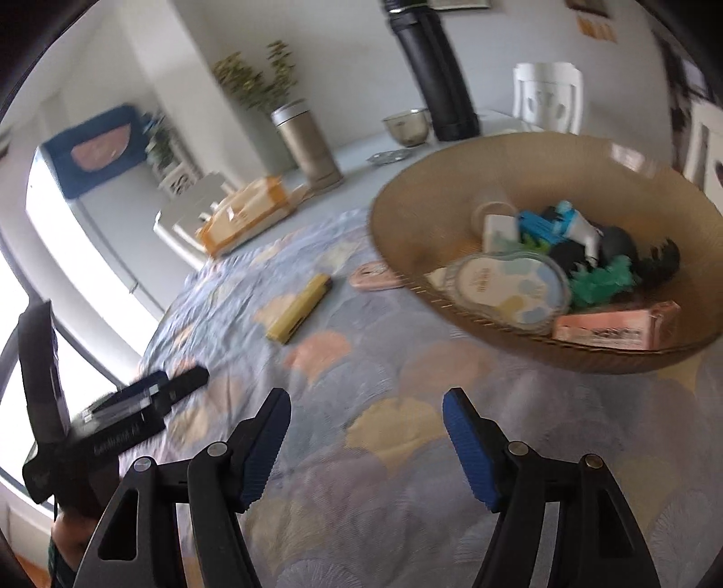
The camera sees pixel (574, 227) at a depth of 13.3 cm.
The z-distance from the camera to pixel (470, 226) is 22.3 cm.
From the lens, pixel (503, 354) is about 14.9 cm away.
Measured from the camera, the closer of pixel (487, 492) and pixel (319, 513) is pixel (487, 492).
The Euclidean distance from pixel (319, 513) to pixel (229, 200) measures 55.4 cm.
